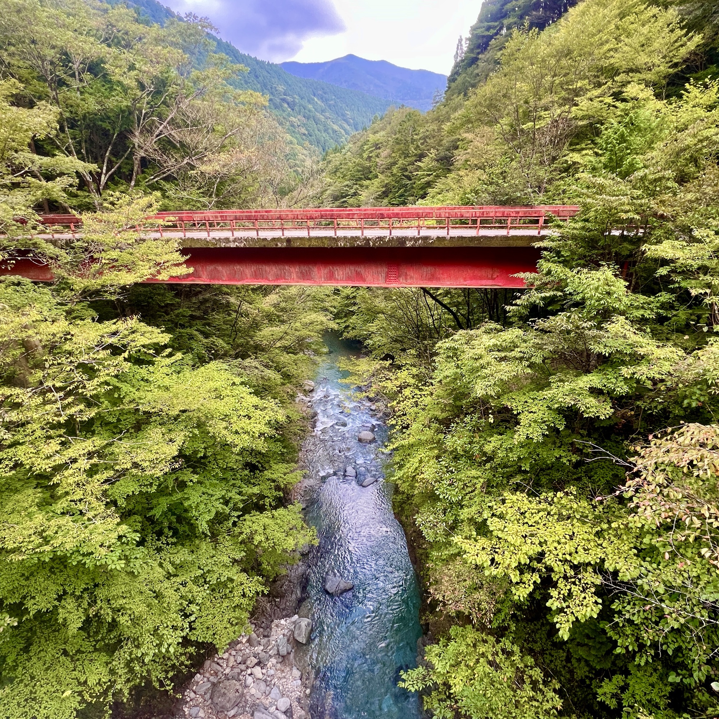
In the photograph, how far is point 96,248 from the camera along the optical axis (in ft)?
33.2

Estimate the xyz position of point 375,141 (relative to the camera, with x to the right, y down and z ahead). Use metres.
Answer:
(3.04, -41.48, 62.97)

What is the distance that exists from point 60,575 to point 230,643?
5.37 metres

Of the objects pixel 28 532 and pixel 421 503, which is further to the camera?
pixel 421 503

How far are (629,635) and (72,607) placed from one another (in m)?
10.5

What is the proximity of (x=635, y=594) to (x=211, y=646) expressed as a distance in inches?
424

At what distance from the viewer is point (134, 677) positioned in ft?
26.2

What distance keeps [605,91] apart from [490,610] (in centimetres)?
2236

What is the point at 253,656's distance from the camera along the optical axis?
9.58 meters

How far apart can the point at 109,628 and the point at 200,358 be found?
29.8 feet

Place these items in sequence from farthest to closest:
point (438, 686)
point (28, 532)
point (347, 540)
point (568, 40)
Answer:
1. point (568, 40)
2. point (347, 540)
3. point (438, 686)
4. point (28, 532)

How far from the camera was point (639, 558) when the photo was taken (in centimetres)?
491

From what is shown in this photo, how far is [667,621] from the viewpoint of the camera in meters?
4.61

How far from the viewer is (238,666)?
934 cm

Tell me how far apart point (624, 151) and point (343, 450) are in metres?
16.0

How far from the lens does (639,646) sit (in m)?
5.68

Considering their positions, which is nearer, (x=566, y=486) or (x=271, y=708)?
(x=566, y=486)

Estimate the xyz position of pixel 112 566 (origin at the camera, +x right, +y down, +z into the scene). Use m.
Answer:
(-4.97, 4.17, 6.66)

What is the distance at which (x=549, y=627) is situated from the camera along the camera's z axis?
7137 mm

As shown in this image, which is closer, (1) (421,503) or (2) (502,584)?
(2) (502,584)

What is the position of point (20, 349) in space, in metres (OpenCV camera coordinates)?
(-8.28, -0.25, 8.09)

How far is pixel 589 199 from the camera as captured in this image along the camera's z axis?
7238mm

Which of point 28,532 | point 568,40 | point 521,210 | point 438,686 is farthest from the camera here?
point 568,40
